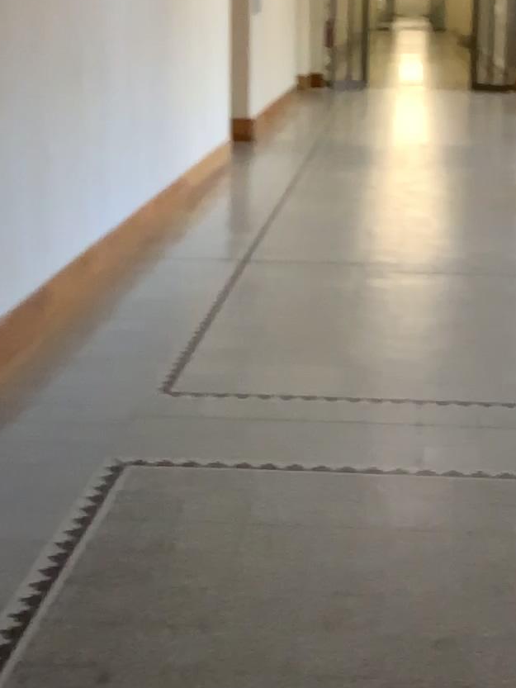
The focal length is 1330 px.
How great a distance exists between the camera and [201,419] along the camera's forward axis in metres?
4.59

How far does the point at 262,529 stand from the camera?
3701 millimetres

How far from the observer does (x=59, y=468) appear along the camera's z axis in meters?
4.14

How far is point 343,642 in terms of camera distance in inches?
122

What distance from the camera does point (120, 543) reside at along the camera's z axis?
3623mm

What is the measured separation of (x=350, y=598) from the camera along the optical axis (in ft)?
10.8

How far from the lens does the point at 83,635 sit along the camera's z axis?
3.12 metres
